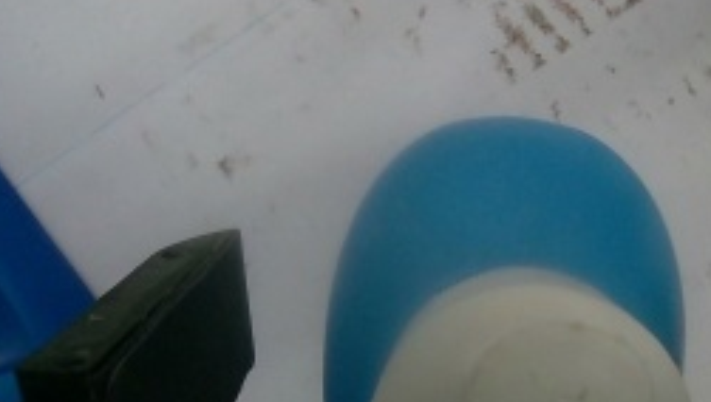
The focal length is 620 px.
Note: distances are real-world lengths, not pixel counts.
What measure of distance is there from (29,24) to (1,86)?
0.090 ft

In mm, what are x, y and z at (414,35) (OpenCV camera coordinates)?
(24, -64, 241)

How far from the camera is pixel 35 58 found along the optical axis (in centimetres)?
26.5

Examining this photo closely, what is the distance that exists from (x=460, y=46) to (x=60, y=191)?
170 mm

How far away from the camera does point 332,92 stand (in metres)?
0.247

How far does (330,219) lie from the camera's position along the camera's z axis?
25.0 cm

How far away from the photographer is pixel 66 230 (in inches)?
10.50

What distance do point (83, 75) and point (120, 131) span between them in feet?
0.086

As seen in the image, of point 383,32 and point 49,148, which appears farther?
point 49,148

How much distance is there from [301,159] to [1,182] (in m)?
0.118

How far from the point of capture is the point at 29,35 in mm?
265

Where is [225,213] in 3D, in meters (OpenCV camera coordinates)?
(-0.051, 0.005, 0.256)

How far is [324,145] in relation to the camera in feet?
0.816

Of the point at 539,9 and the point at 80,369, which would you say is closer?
the point at 80,369

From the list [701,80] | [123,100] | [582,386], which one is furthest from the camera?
[123,100]

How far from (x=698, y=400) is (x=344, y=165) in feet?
0.572

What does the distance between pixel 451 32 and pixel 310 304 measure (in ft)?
0.400

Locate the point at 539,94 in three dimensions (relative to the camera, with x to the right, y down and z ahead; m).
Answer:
(0.072, -0.042, 0.235)

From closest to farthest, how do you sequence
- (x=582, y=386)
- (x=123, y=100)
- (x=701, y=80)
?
(x=582, y=386), (x=701, y=80), (x=123, y=100)

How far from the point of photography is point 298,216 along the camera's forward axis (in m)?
0.252

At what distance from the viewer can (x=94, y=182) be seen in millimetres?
264

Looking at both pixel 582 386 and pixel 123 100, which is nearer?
pixel 582 386

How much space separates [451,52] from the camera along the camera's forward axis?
0.783ft
